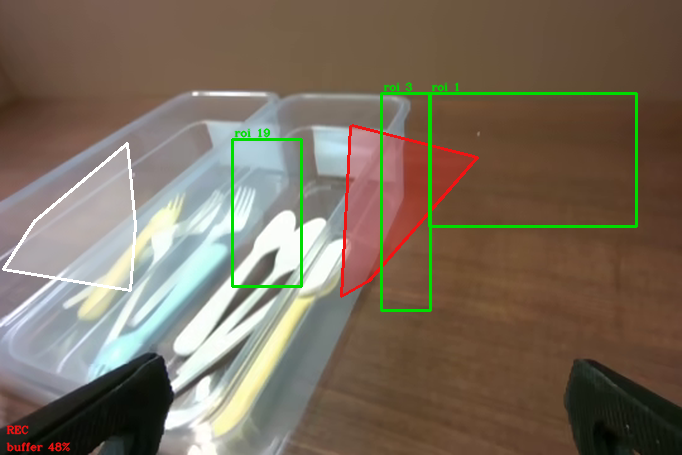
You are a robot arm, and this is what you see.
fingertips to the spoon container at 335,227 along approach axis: 0.15 m
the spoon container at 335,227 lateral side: left
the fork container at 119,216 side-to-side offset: left 0.25 m
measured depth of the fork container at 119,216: 0.40 m
